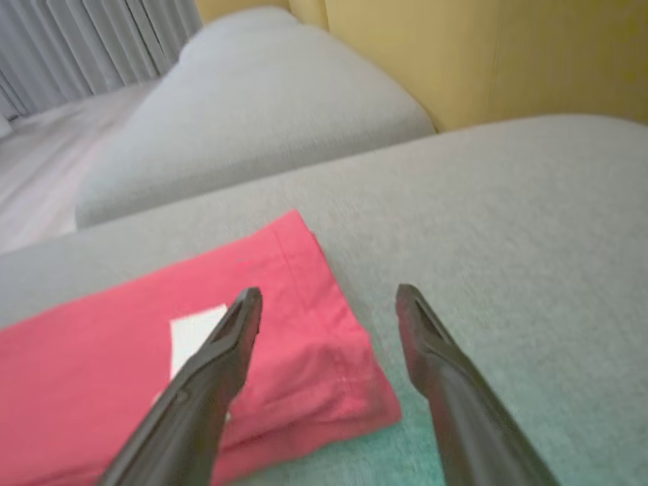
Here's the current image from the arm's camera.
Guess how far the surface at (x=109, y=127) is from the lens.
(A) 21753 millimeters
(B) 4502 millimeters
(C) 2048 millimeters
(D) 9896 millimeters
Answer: (C) 2048 millimeters
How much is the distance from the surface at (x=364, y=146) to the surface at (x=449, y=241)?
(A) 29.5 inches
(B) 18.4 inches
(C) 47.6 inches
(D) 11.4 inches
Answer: (D) 11.4 inches
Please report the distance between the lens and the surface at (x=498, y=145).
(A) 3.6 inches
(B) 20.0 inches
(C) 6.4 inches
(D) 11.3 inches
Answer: (D) 11.3 inches
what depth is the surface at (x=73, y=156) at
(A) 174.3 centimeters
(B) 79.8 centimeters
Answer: (A) 174.3 centimeters
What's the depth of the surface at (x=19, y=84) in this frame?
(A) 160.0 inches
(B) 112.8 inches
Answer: (B) 112.8 inches
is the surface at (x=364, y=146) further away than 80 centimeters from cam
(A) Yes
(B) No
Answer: (B) No
